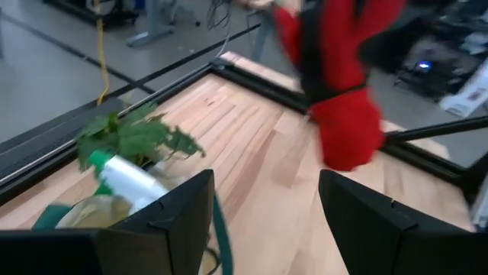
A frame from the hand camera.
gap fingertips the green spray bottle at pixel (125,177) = 15.6 cm
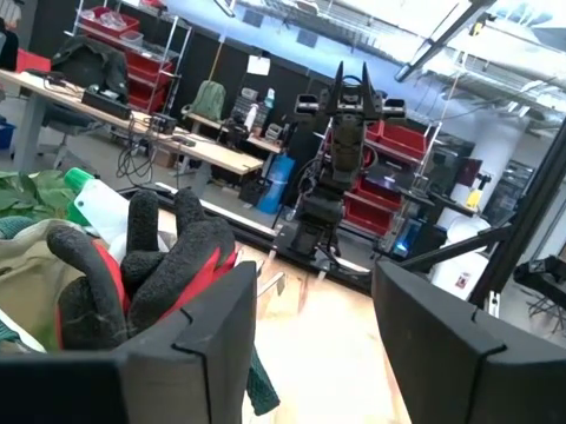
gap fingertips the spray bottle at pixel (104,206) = 19.8 cm
